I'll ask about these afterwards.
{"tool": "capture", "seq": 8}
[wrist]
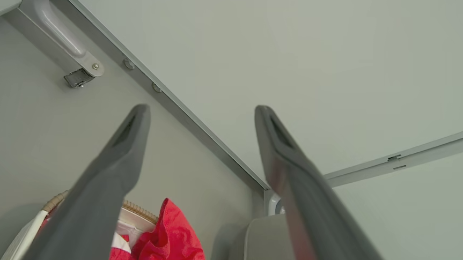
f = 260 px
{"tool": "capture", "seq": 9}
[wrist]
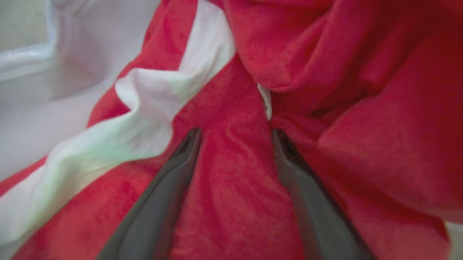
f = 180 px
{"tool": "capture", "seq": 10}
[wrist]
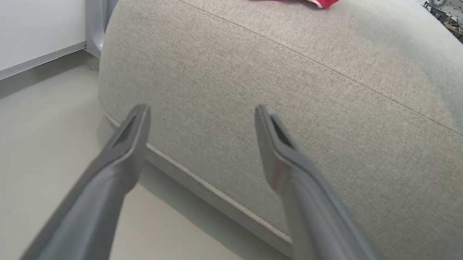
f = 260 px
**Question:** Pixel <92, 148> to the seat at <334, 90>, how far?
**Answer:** Best guess: 16.6in.

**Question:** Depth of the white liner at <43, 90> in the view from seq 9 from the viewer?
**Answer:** Looks like 3.0in.

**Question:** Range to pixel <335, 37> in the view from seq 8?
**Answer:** It's roughly 22.8in from the lens.

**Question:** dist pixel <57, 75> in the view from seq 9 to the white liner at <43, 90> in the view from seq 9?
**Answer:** They're about 0.4in apart.

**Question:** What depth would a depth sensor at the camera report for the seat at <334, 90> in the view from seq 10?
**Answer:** It's roughly 10.3in from the lens.

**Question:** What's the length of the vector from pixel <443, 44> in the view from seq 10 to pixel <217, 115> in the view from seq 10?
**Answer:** Roughly 12.2in in a straight line.

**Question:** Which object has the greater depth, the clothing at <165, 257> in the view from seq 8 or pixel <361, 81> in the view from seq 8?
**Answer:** Pixel <361, 81> in the view from seq 8 is farther.

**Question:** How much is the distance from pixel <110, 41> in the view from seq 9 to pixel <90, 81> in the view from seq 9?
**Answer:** approx 0.9in

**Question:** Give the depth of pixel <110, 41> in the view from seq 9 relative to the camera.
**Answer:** Looks like 3.6in.

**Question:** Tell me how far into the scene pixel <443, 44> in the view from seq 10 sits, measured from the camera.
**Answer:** Somewhere near 14.0in.

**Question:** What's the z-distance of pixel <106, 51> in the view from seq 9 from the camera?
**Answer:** The camera is 3.6in from pixel <106, 51> in the view from seq 9.

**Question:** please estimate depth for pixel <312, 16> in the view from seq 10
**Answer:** It's 11.7in away.

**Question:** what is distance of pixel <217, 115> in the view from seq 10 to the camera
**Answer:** Close to 11.9in.

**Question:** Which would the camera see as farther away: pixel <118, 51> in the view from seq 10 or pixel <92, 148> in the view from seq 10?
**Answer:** Farther: pixel <92, 148> in the view from seq 10

